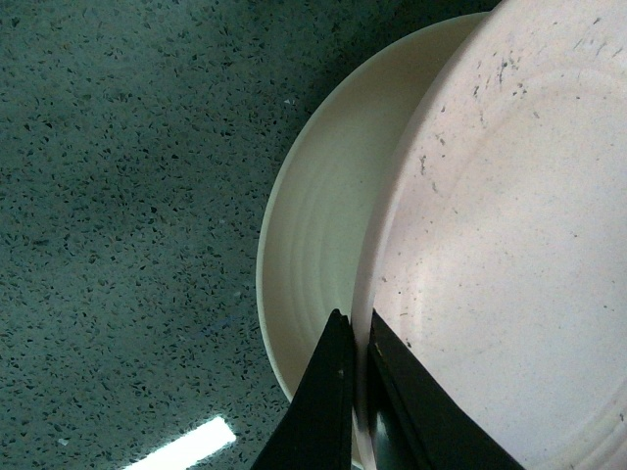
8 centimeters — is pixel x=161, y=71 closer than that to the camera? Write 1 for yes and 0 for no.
0
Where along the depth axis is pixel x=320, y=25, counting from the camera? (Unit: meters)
Close to 0.175 meters.
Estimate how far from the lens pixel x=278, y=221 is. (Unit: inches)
I'd say 6.3 inches.
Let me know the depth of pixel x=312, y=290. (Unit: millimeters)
Looks like 180 millimeters.
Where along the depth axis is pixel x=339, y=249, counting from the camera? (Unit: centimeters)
The camera is 18.1 centimeters from pixel x=339, y=249.
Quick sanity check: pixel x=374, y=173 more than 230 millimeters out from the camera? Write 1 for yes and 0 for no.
0
